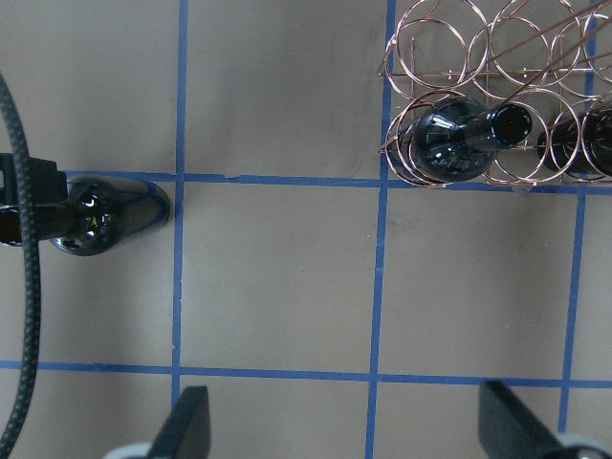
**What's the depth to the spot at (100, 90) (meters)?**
0.522 m

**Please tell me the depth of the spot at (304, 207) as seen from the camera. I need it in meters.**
0.532 m

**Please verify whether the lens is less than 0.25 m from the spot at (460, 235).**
Nope

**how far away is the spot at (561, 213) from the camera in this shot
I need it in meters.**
0.530 m

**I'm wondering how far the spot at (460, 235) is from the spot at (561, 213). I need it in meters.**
0.124 m

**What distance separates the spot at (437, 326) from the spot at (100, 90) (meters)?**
0.494 m

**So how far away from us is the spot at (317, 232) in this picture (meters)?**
0.534 m

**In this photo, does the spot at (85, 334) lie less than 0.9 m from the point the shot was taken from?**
Yep

